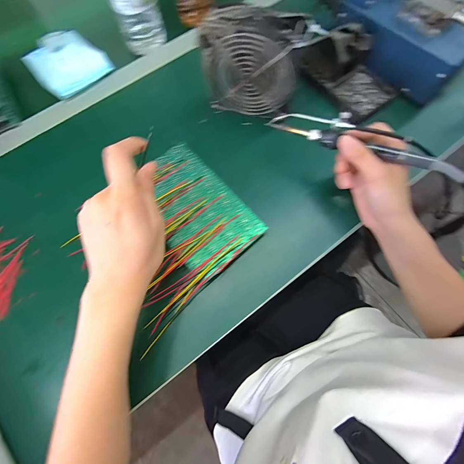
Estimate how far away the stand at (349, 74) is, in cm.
36.6
